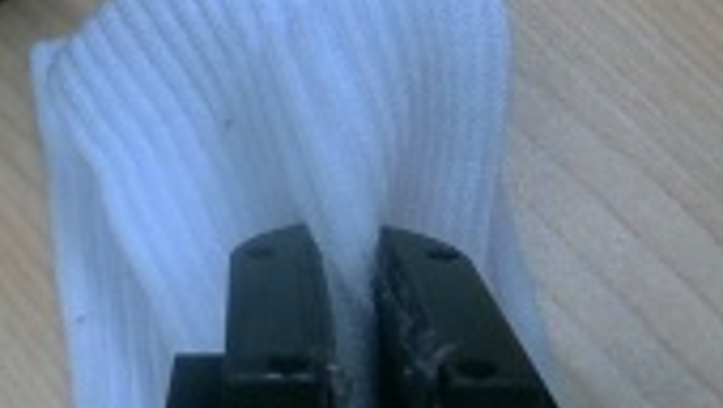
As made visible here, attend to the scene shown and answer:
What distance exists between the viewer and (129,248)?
0.12m

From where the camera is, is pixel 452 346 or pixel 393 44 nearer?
pixel 452 346

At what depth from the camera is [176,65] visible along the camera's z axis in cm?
11.8

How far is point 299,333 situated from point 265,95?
1.50 inches

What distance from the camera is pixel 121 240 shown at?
121mm

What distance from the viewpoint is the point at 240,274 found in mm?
92

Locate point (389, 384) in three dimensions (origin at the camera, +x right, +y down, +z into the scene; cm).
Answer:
(0.2, 1.7, 8.9)

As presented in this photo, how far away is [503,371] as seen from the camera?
3.06 inches

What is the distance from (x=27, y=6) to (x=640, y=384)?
0.397ft

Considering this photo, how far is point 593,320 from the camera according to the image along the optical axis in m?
0.14

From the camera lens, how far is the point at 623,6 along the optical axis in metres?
0.17

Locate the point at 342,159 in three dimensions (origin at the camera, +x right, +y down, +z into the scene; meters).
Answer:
(-0.002, -0.005, 0.106)

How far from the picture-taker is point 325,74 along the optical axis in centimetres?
10.9

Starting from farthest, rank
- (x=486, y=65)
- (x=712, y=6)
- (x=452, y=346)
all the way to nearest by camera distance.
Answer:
(x=712, y=6) > (x=486, y=65) > (x=452, y=346)

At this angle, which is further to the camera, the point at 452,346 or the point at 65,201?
the point at 65,201

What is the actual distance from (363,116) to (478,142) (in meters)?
0.03

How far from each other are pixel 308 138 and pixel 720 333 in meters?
0.08

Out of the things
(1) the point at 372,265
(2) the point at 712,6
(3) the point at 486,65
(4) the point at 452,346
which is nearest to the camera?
(4) the point at 452,346

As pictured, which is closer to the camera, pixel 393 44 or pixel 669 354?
pixel 393 44

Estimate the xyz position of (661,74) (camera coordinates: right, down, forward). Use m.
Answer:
(0.049, -0.021, 0.162)

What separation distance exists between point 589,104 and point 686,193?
0.069ft

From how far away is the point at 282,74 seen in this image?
11.0 cm
